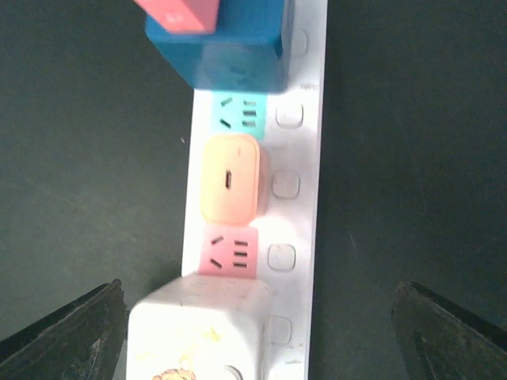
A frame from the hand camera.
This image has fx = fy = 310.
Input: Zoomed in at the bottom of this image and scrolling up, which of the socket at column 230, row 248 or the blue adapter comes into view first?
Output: the socket
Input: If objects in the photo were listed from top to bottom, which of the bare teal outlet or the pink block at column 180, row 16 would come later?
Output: the bare teal outlet
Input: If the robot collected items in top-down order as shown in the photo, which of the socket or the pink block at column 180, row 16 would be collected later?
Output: the socket
